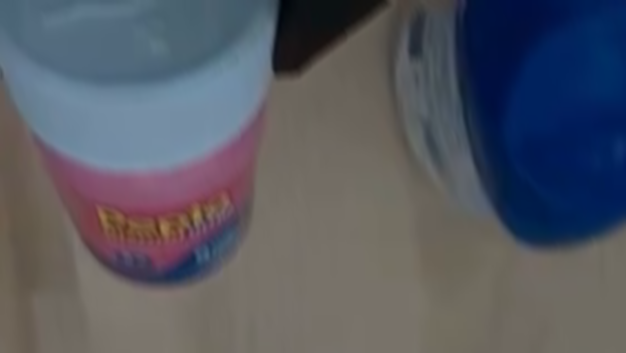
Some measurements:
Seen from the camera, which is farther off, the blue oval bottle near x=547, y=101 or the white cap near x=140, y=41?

The blue oval bottle.

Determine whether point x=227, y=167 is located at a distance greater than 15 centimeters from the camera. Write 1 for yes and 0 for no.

0

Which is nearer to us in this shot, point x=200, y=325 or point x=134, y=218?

Point x=134, y=218.

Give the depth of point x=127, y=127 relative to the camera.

8.6 centimeters.

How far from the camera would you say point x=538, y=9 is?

15.6 centimeters.

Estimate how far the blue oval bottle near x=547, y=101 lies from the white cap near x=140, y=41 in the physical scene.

9.8 centimeters.

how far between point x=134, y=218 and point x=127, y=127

2.4 centimeters.

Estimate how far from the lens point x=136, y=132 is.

8.7 centimeters.

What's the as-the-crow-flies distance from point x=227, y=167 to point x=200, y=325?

15.3 centimeters.

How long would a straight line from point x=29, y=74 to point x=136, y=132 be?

1.5 centimeters.

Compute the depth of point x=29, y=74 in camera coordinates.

8.1 centimeters.

